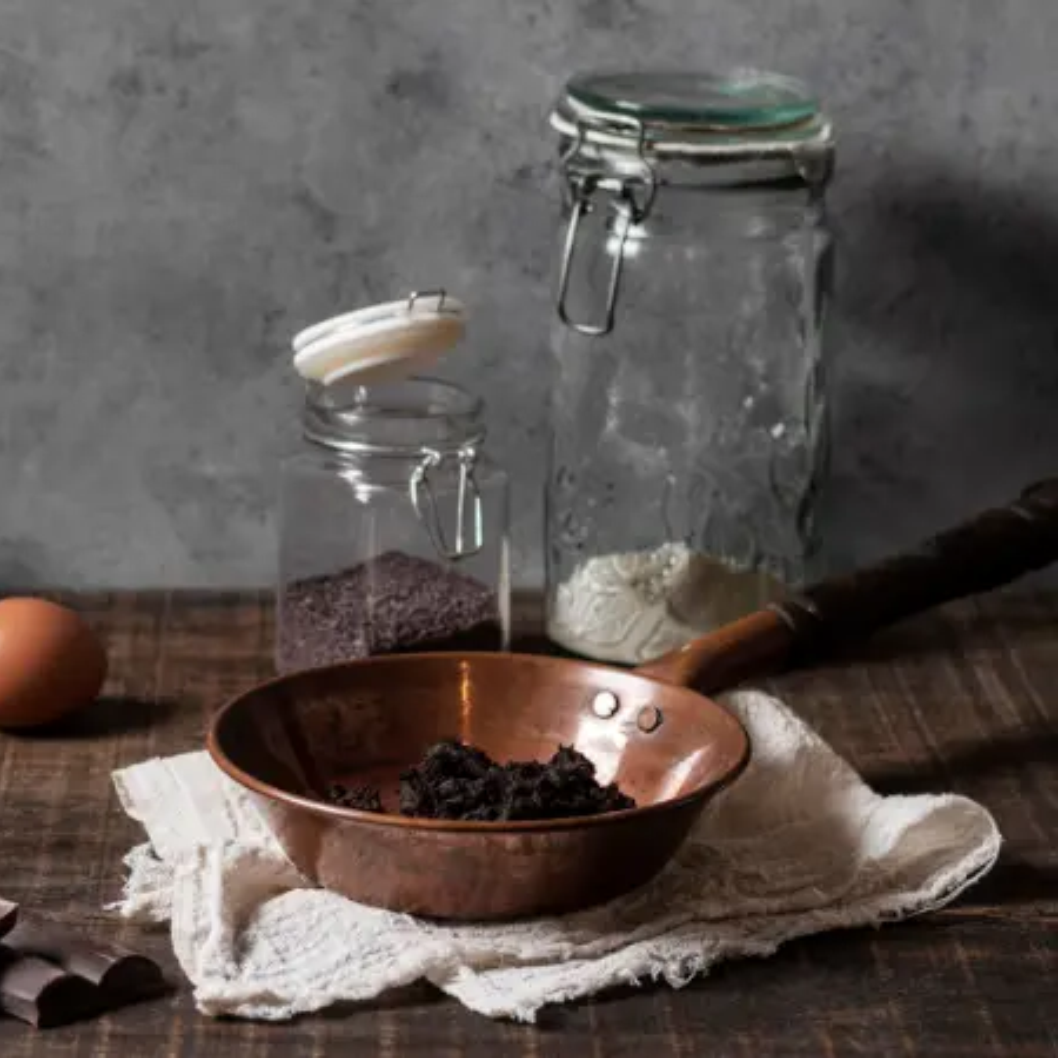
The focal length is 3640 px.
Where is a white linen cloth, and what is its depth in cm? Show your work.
Pixel: (530, 967)
Opposite edges: (121, 911), (995, 854)
Apparent size = √((995 - 121)² + (911 - 854)²) = 876 px
Physical size ≈ 26.4 cm
Depth = focal length × physical size / apparent size = 3640 × 26.4 / 876 = 109.7 cm
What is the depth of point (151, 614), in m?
1.404
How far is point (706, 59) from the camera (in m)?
1.373
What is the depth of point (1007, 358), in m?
1.404
